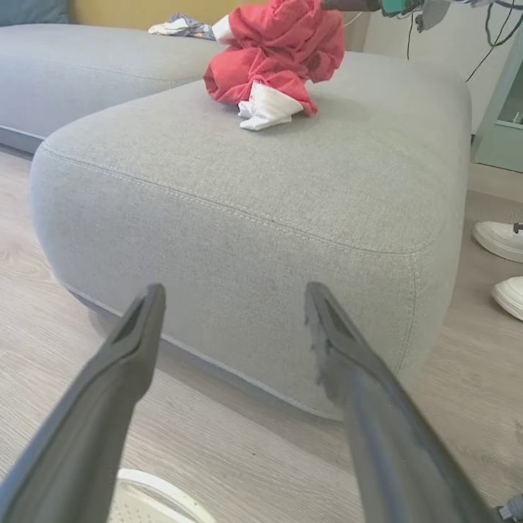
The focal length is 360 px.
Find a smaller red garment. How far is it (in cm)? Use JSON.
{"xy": [287, 51], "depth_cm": 43.6}
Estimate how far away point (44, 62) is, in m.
0.945
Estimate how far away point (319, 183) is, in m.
0.354
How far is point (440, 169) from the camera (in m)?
0.417
